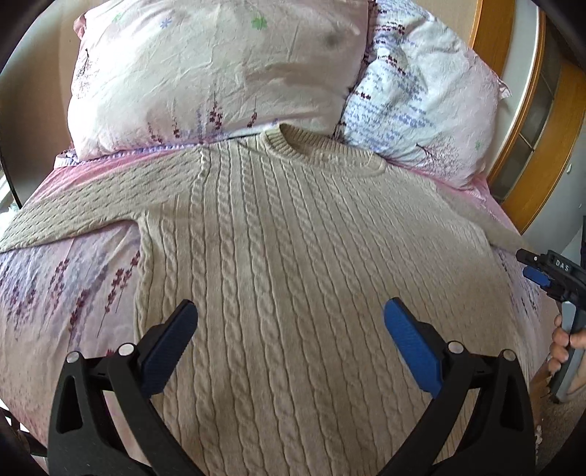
If I drew a straight line from point <436, 242> to point <348, 391>, how long would it be (inches)? Roughly is fine.
9 in
Check whether the distance from the camera to point <383, 302> exceeds 10 in. Return a boolean.
false
nearer the camera? point <436, 242> or point <208, 413>
point <208, 413>
Which of point <252, 121> and point <156, 273> is the camera farther from?
point <252, 121>
Point <423, 126> vs point <348, 391>: how much deeper into the scene is the first (inches)? Roughly is fine.
8 in
